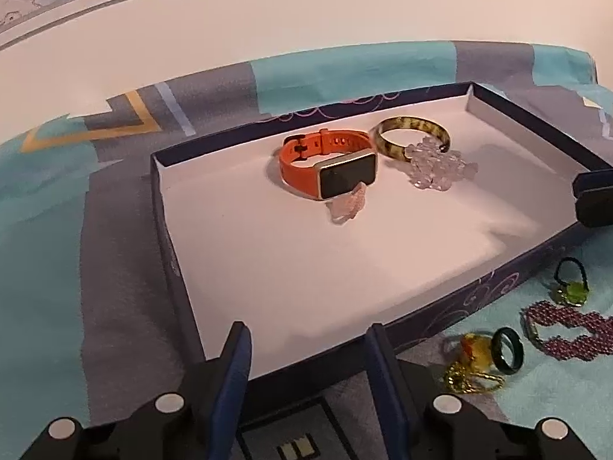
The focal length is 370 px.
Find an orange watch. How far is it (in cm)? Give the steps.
Location: (333, 177)
Edge pixels: (280, 173), (376, 153)
Size in the image = sqrt((376 - 280)**2 + (173 - 153)**2) = 98 px
Actual size ~ 6.1 cm
Depth = focal length * actual size / size in the image = 370 * 6.1 / 98 = 23.0 cm
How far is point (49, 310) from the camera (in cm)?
17.9
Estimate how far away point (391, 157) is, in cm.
26.5
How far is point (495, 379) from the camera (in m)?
0.130
